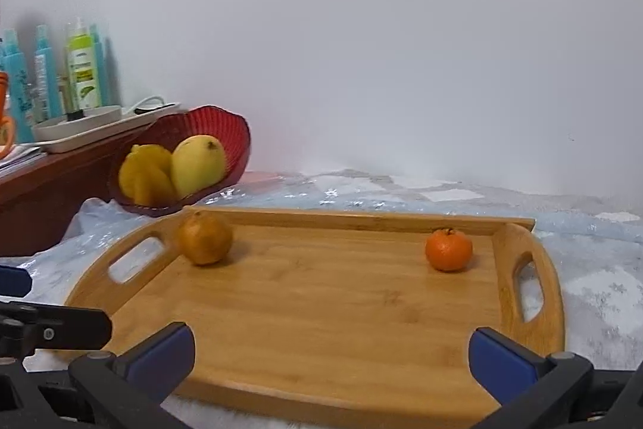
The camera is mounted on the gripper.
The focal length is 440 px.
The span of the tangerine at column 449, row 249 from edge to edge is 4.0 centimeters.
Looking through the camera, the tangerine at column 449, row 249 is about 34.4 centimeters away.
